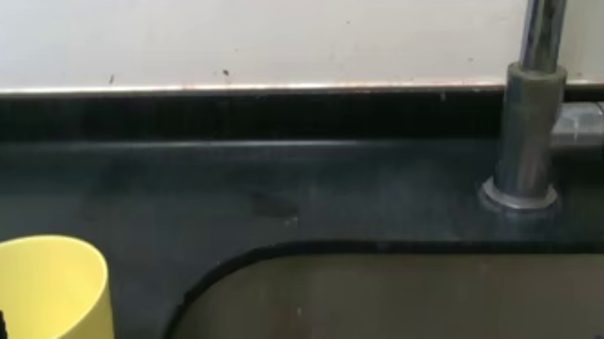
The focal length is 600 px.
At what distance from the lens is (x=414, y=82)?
0.508 metres

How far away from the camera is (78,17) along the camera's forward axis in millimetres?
490

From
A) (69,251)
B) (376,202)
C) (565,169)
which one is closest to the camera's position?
(69,251)

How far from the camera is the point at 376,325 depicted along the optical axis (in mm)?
424

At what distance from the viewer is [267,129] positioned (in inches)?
20.37

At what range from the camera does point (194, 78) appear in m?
0.514

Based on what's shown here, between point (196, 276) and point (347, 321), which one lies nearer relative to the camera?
point (196, 276)

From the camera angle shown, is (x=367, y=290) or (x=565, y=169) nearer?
(x=367, y=290)

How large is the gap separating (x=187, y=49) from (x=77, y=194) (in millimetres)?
150

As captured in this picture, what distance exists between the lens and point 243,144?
0.525 meters

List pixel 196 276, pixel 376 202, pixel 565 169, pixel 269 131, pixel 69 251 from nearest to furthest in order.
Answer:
pixel 69 251 < pixel 196 276 < pixel 376 202 < pixel 565 169 < pixel 269 131

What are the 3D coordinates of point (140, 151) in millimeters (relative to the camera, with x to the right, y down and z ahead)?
(-144, -16, 526)

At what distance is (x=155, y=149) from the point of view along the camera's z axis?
1.731ft

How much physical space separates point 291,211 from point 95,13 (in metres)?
0.235

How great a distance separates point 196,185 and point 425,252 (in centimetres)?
18.6

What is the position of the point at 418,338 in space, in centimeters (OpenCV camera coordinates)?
(8.2, 11.9, 42.8)

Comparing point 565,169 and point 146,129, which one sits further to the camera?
point 146,129

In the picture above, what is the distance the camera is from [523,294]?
408 millimetres

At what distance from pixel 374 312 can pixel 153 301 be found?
15.3cm

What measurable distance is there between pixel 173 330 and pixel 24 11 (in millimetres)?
314

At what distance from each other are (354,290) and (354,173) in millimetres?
106

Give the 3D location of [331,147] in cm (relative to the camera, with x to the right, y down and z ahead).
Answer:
(2.5, -1.9, 52.0)

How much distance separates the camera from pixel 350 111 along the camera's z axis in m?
0.506
